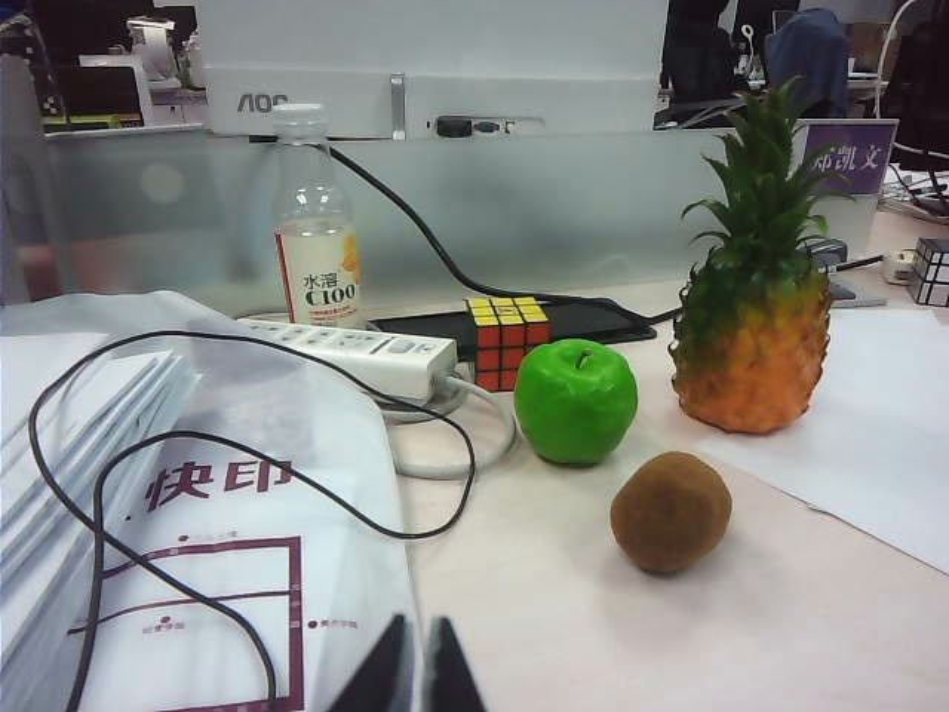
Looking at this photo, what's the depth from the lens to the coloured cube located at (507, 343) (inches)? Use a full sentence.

The camera is separated from the coloured cube located at (507, 343) by 19.9in.

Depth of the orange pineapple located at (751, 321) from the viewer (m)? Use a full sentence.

The distance between the lens and the orange pineapple located at (751, 321) is 0.423m.

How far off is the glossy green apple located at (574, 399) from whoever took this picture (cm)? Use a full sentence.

The glossy green apple located at (574, 399) has a depth from the camera of 39.8cm.

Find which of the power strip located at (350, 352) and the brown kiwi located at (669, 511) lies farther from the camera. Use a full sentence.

Between the power strip located at (350, 352) and the brown kiwi located at (669, 511), the greater distance from the camera belongs to the power strip.

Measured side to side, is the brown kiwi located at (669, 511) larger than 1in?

Yes

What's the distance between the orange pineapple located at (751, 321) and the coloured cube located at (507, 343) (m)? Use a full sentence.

The distance from the orange pineapple located at (751, 321) to the coloured cube located at (507, 343) is 0.172m.

